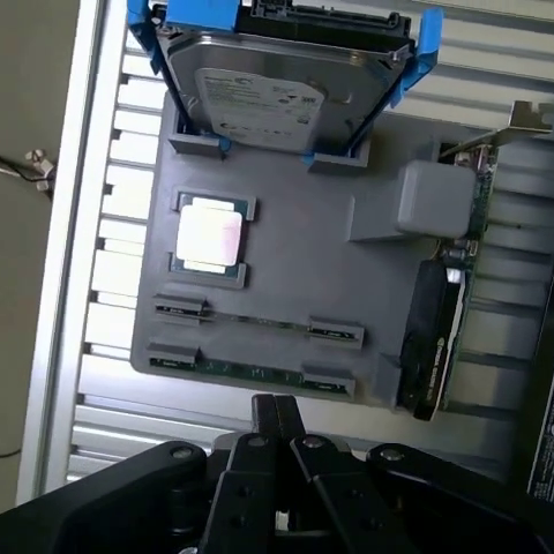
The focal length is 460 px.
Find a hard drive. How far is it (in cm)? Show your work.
Position in the image: (289, 77)
Endpoints: (152, 61), (406, 89)
Size in pixels = sqrt((406 - 152)^2 + (89 - 61)^2) = 256 px
Actual size: about 11.0 cm
Depth = focal length * actual size / size in pixels = 460 * 11.0 / 256 = 19.8 cm
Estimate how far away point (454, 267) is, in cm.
25.9
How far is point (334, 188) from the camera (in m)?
0.32
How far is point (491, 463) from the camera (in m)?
0.34
